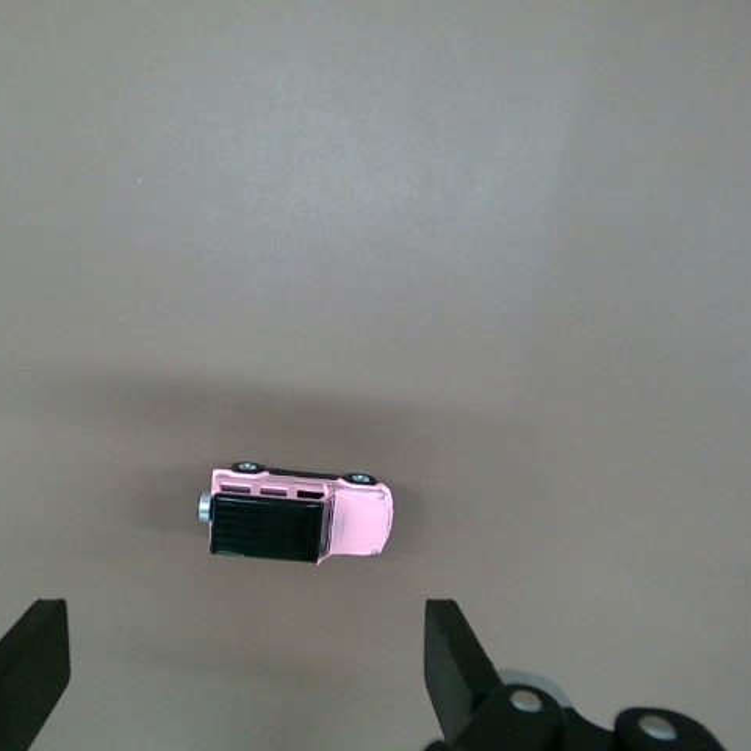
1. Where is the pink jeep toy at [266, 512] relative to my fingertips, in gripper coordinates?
left: 0.1 in / down: 1.6 in / forward: 8.8 in
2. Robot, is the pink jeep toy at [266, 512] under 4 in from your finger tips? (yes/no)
no
